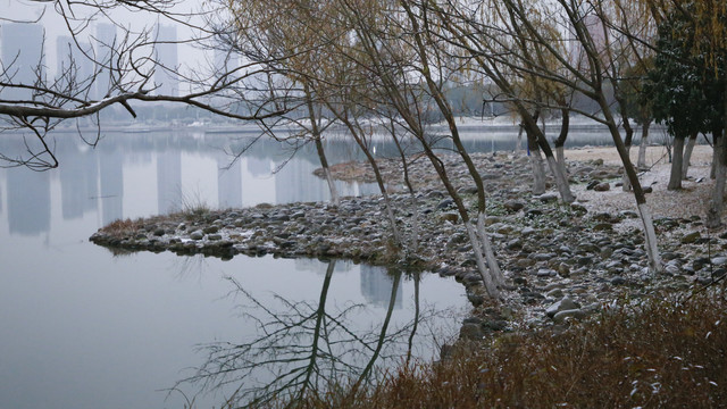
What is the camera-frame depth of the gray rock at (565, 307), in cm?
792.6
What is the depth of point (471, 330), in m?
7.980
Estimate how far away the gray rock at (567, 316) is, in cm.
755.9
